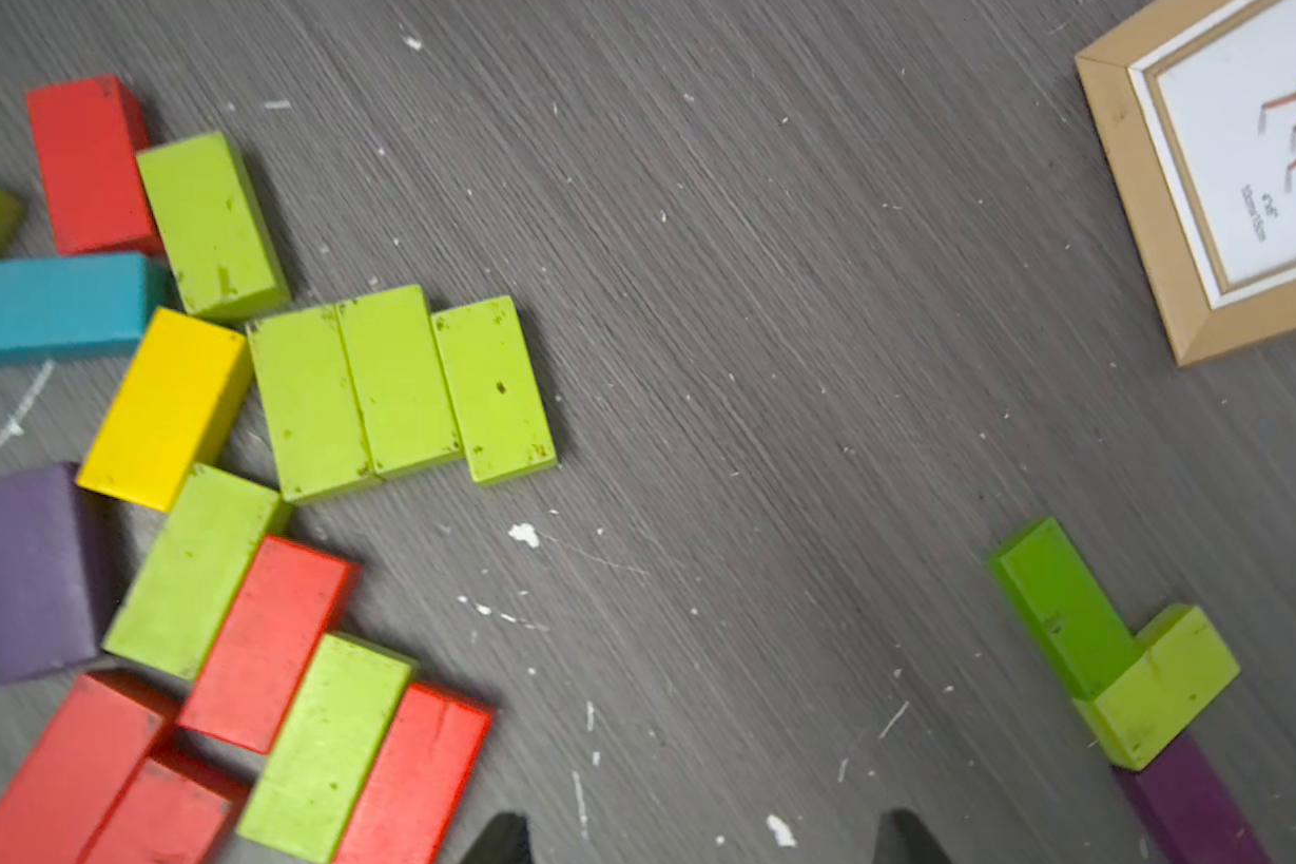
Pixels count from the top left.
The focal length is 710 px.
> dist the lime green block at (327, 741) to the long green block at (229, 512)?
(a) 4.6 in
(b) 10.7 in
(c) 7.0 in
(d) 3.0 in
d
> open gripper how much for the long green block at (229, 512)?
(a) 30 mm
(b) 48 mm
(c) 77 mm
a
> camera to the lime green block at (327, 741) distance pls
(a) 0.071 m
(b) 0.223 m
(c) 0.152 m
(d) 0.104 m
b
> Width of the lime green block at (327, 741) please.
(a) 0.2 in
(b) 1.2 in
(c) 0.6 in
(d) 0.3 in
b
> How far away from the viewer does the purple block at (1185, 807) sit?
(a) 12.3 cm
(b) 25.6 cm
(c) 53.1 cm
b
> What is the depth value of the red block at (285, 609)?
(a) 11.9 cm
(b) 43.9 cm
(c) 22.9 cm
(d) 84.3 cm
c
